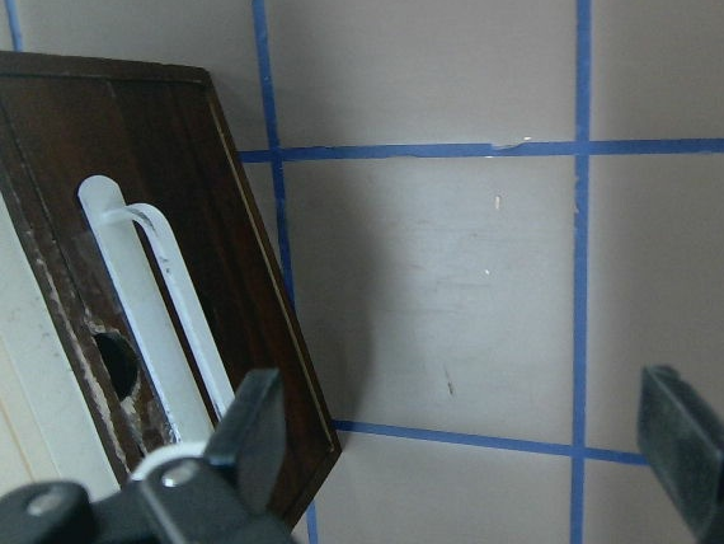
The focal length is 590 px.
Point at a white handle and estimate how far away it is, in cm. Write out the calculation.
Pixel: (111, 219)
Edges: (127, 316), (193, 289)
Size in pixels = √((193 - 127)² + (316 - 289)²) = 71 px
True size ≈ 3.8 cm
Distance from the camera = focal length · true size / size in pixels = 590 · 3.8 / 71 = 31.6 cm
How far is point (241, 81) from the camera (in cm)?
46.3
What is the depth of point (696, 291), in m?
0.414
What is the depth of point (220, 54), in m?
0.463
